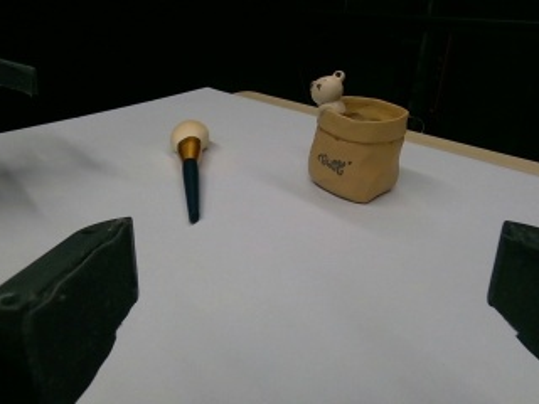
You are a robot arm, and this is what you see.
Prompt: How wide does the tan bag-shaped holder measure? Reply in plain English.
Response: About 76 millimetres.

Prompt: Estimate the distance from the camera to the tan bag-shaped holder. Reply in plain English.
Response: It's about 311 millimetres away.

